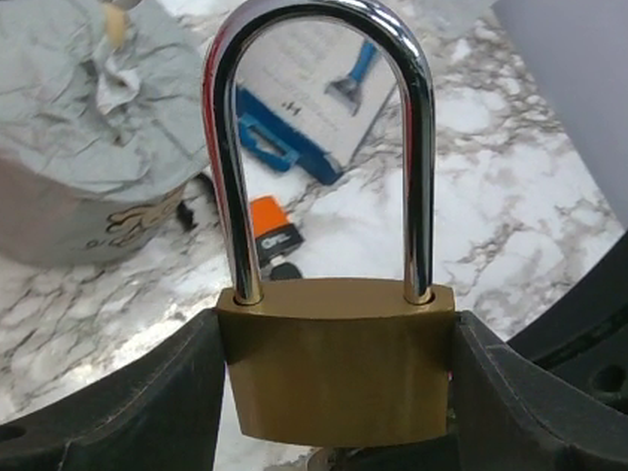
**Question:** Is the spot at 394,288 farther from the camera than the spot at 521,261, or is it the other way around?
(1) the spot at 394,288 (2) the spot at 521,261
**Answer:** 2

**Question:** What's the depth of the spot at 38,416 in this frame?
(1) 0.160 m (2) 0.047 m (3) 0.026 m (4) 0.087 m
**Answer:** 4

**Question:** How far away from the viewer does the spot at 339,72 sit?
(1) 1.887 m (2) 0.945 m (3) 0.237 m (4) 0.473 m
**Answer:** 4

**Question:** Which is the more faraway one, the spot at 500,143 or the spot at 196,438?
(1) the spot at 196,438 (2) the spot at 500,143
**Answer:** 2

